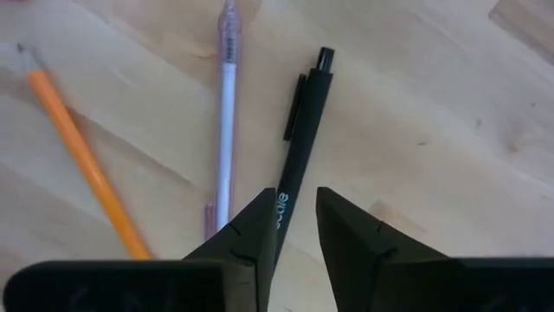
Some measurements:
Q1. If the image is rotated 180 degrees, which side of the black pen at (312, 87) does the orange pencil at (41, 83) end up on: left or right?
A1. right

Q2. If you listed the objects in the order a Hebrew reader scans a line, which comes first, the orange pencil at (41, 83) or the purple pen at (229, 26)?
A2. the purple pen

